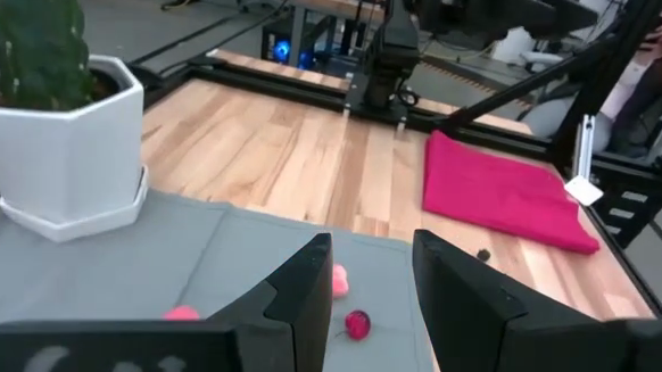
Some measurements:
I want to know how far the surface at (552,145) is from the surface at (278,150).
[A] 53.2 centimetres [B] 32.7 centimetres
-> A
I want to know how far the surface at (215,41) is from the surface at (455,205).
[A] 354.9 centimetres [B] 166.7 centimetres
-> A
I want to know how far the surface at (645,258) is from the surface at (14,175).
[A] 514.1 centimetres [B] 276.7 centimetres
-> B
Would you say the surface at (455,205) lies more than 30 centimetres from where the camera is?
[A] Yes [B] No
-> A
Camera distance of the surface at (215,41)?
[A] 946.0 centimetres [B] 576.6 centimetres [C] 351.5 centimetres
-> C
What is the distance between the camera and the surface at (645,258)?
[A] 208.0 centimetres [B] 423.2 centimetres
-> A
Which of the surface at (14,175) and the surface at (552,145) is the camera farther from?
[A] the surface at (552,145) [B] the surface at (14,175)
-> A
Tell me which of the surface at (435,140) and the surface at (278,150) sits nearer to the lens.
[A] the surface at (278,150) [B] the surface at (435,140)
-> A
